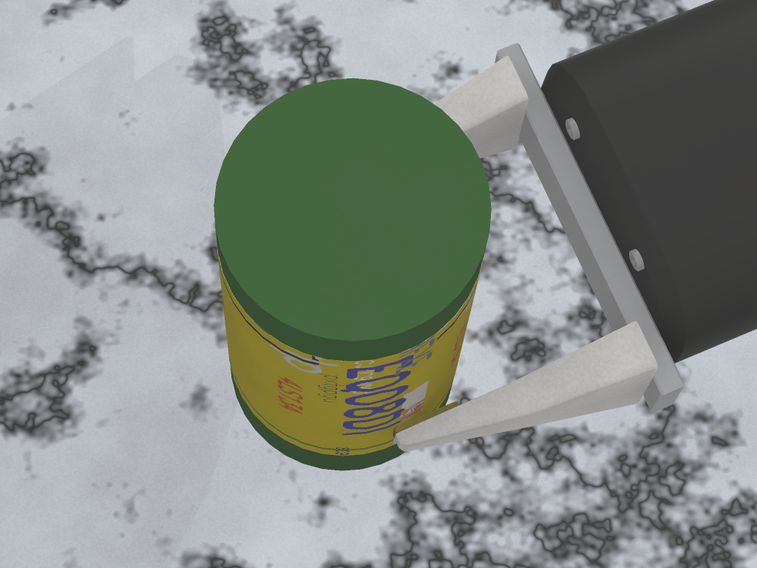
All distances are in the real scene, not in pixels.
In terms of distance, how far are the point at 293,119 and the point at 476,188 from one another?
39 mm

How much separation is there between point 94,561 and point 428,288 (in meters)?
0.290

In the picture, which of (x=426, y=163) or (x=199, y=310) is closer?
(x=426, y=163)

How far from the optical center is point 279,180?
0.458m

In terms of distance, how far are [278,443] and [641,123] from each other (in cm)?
11.4

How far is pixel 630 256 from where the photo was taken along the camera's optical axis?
1.712ft

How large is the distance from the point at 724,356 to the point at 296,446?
0.246 m

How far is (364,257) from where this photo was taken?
45.4 centimetres

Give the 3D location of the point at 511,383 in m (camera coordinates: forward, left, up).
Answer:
(0.526, -0.030, -0.022)

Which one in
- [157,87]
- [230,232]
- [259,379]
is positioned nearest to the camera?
[230,232]

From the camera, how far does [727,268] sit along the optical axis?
518 mm

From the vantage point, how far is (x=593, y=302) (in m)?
0.763

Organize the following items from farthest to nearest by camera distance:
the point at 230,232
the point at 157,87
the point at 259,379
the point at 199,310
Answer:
1. the point at 157,87
2. the point at 199,310
3. the point at 259,379
4. the point at 230,232

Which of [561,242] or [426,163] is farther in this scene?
[561,242]

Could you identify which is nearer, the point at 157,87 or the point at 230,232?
the point at 230,232

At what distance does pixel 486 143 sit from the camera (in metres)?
0.553

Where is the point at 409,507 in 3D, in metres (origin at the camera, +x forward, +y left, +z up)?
(0.722, -0.010, -0.069)

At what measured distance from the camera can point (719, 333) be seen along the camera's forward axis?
531mm

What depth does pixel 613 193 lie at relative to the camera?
20.57 inches

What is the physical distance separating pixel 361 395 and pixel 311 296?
1.75 inches

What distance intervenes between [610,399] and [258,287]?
116 millimetres

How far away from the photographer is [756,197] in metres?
0.519

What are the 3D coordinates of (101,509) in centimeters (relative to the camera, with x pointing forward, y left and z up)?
(72.2, 8.6, -7.0)
